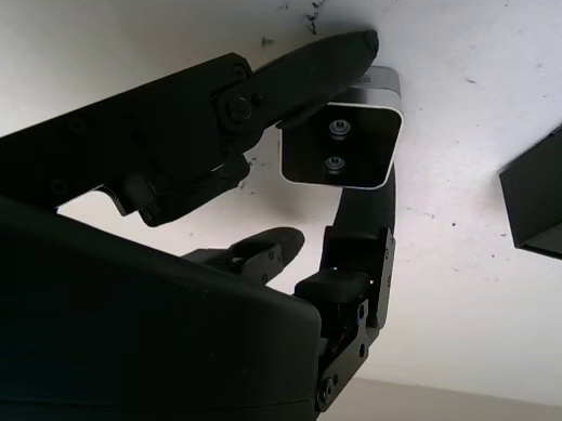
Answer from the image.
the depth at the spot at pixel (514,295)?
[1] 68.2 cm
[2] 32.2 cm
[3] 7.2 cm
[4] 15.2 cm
[2]
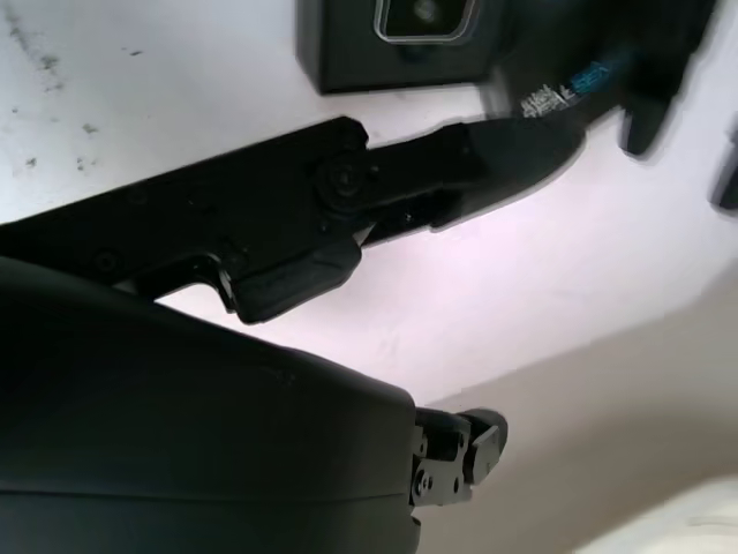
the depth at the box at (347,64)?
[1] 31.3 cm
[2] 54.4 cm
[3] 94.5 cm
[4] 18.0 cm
[4]
